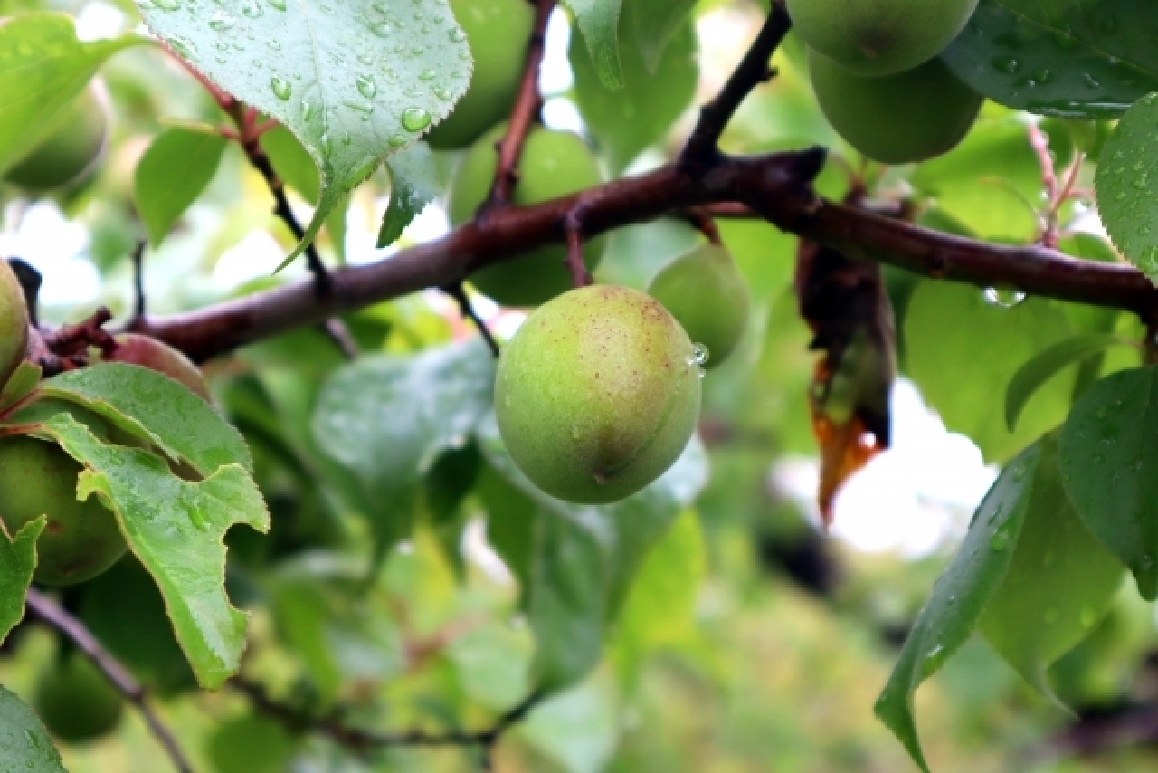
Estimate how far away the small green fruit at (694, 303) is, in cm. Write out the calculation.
Edge pixels: (672, 261), (736, 346)
Physical size ~ 2.0 cm
Size in pixels = sqrt((736 - 672)**2 + (346 - 261)**2) = 106 px
Focal length ~ 2730 px
Depth = focal length * physical size / size in pixels = 2730 * 2.0 / 106 = 51.5 cm
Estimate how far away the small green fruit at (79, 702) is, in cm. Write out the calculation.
Edge pixels: (47, 667), (106, 733)
Physical size ~ 2.2 cm
Size in pixels = sqrt((106 - 47)**2 + (733 - 667)**2) = 89 px
Depth = focal length * physical size / size in pixels = 2730 * 2.2 / 89 = 67.5 cm
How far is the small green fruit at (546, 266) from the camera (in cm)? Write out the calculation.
Edge pixels: (534, 126), (534, 306)
Physical size ~ 3.5 cm
Size in pixels = 306 - 126 = 180 px
Depth = focal length * physical size / size in pixels = 2730 * 3.5 / 180 = 53.1 cm
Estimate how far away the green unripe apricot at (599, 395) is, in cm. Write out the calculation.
Edge pixels: (599, 283), (599, 504)
Physical size ~ 3.7 cm
Size in pixels = 504 - 283 = 221 px
Depth = focal length * physical size / size in pixels = 2730 * 3.7 / 221 = 45.7 cm
